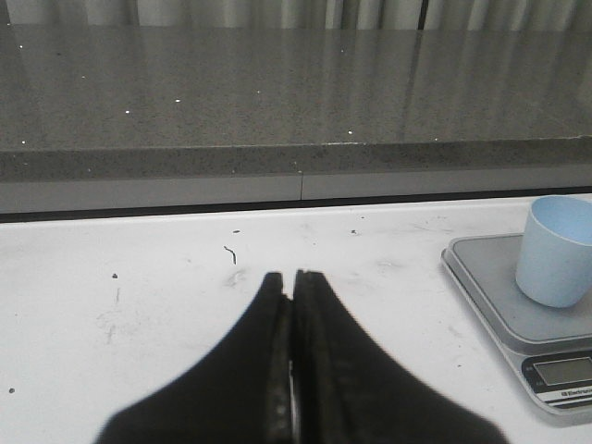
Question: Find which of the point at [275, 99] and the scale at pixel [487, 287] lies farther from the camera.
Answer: point at [275, 99]

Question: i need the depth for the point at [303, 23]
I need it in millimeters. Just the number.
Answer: 1101

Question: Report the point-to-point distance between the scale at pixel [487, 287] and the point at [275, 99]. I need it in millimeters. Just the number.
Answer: 402

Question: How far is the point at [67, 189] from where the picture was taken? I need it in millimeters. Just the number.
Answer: 546

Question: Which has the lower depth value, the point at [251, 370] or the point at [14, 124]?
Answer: point at [251, 370]

